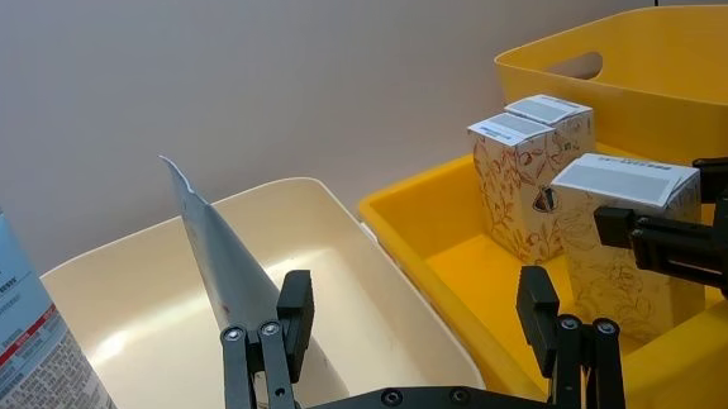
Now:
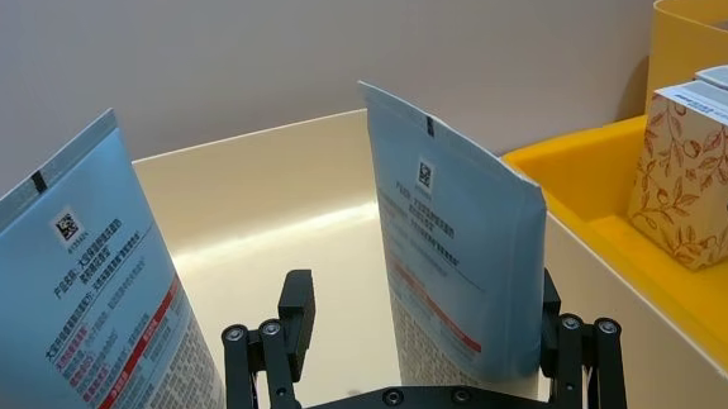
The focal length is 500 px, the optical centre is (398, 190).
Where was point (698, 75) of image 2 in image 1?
[506, 109]
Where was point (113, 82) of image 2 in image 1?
[61, 196]
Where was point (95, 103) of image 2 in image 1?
[50, 214]
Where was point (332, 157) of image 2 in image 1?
[249, 228]
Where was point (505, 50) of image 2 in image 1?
[381, 117]
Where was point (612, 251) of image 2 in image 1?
[412, 253]
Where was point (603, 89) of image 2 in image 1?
hidden
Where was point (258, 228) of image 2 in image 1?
[196, 296]
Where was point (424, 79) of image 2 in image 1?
[317, 152]
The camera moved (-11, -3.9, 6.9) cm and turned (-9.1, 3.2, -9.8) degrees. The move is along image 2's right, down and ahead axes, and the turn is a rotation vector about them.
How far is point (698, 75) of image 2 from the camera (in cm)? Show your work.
Match in image 1: (506, 109)
Lens distortion: small
Corrected for the turn = (506, 109) rotated by (9.1, -3.2, 9.8) degrees = (500, 45)
Parallax in x = 500 - 698 = -198 px
Pixels from centre = 500 - 398 = 102 px
Depth = (focal length * move right - pixels from centre * move ahead) / parallax = (500 * (-11) - 102 * 6.9) / (-198) = (-5500 - 703.8) / (-198) = -6203.8 / (-198) = 31.3 cm
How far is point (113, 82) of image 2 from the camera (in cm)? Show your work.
Match in image 1: (61, 196)
Lens distortion: small
Corrected for the turn = (61, 196) rotated by (9.1, -3.2, 9.8) degrees = (22, 51)
Parallax in x = 22 - 113 = -91 px
Pixels from centre = 22 - 398 = -376 px
Depth = (focal length * move right - pixels from centre * move ahead) / parallax = (500 * (-11) - (-376) * 6.9) / (-91) = (-5500 - (-2594.4)) / (-91) = -2905.6 / (-91) = 31.9 cm
